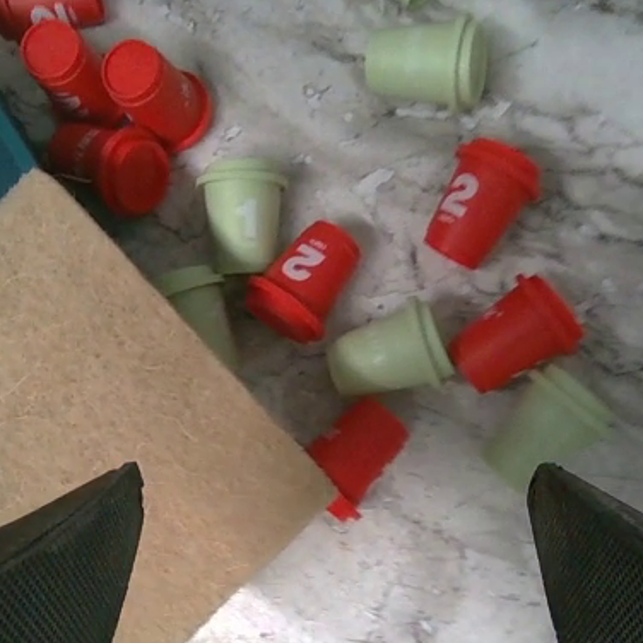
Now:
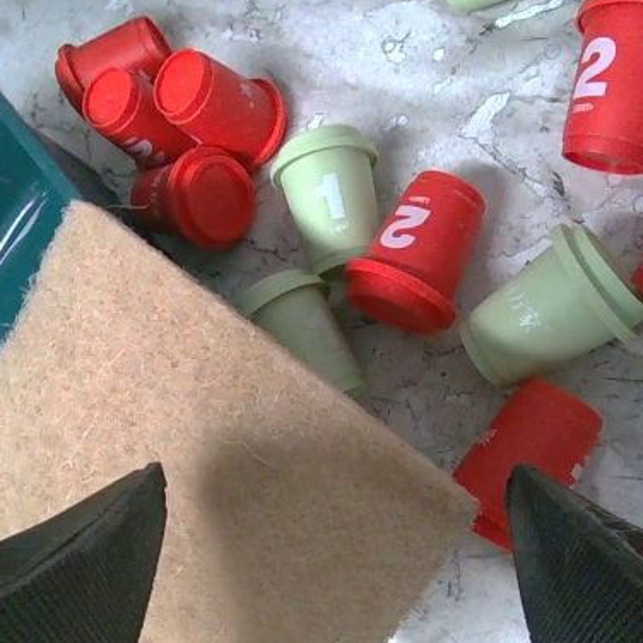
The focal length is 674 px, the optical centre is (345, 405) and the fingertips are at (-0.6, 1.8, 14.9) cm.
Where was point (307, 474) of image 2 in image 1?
[223, 452]
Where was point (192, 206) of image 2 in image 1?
[118, 179]
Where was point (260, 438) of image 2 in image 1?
[189, 419]
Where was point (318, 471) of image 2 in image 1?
[232, 452]
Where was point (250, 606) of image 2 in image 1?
[162, 537]
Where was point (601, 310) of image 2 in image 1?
[426, 366]
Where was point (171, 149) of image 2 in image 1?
[97, 111]
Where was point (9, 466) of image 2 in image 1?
out of view
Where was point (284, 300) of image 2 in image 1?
[195, 291]
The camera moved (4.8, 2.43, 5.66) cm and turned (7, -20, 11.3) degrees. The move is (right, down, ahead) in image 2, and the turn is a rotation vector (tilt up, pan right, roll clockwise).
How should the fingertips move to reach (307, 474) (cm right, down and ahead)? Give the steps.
Same point in image 1: (223, 452)
Lens distortion: small
With the camera's turn undone = (223, 452) rotated by (-7, 20, -11.3) degrees = (480, 536)
Shift in x = 480 − 307 = 173 px
Pixels from centre = 480 − 345 = 135 px
Depth = (focal length × move right − pixels from centre × move ahead) ÷ shift = (674 × 4.8 − 135 × 5.66) ÷ 173 = (3235.2 − 764.1) ÷ 173 = 2471.1 ÷ 173 = 14.3 cm
Right of the camera = (x − centre x) × depth ÷ focal length = (307 − 345) × 14.3 ÷ 674 = -0.8 cm
Down from the camera = (y − centre y) × depth ÷ focal length = (474 − 405) × 14.3 ÷ 674 = 1.5 cm
From the fingertips = (right, down, depth) − fingertips = (-0.8, 1.5, 14.3) − (-0.6, 1.8, 14.9) = (-0.2, -0.3, -0.6) cm
Between the fingers? yes
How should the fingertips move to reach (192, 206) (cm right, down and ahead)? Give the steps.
Same point in image 1: (118, 179)
Lens distortion: small
With the camera's turn undone = (118, 179) rotated by (-7, 20, -11.3) degrees = (335, 300)
Shift in x = 335 − 192 = 143 px
Pixels from centre = 335 − 345 = -10 px
Depth = (focal length × move right − pixels from centre × move ahead) ÷ shift = (674 × 4.8 − (-10) × 5.66) ÷ 143 = (3235.2 − (-56.6)) ÷ 143 = 3291.8 ÷ 143 = 23.0 cm
Right of the camera = (x − centre x) × depth ÷ focal length = (192 − 345) × 23.0 ÷ 674 = -5.2 cm
Down from the camera = (y − centre y) × depth ÷ focal length = (206 − 405) × 23.0 ÷ 674 = -6.8 cm
From the fingertips = (right, down, depth) − fingertips = (-5.2, -6.8, 23.0) − (-0.6, 1.8, 14.9) = (-4.6, -8.6, 8.1) cm
Between the fingers? no
